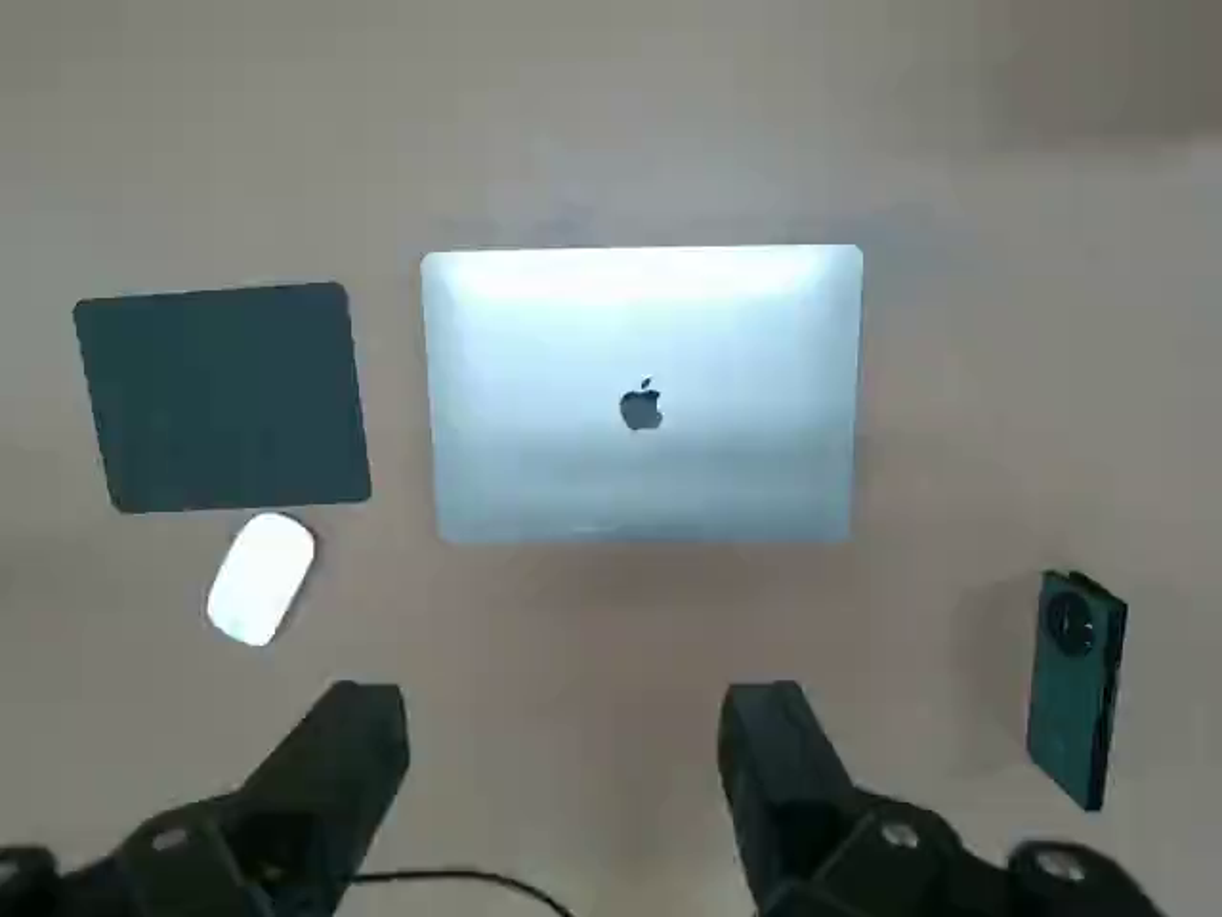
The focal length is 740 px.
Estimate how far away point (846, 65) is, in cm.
49.1
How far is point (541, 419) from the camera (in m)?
0.538
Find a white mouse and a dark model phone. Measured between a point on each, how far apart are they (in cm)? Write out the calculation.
White mouse: at (262, 577), depth: about 56.2 cm
Dark model phone: at (1075, 690), depth: about 52.7 cm
Difference across the image: about 60.6 cm
Depth difference = 56.2 - 52.7 = 3.5 cm
Total distance = sqrt(difference across the image^2 + depth difference^2) = sqrt(60.6^2 + 3.5^2) = 60.7 cm
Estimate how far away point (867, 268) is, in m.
0.515
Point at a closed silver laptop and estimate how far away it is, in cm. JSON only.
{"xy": [642, 394], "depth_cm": 53.1}
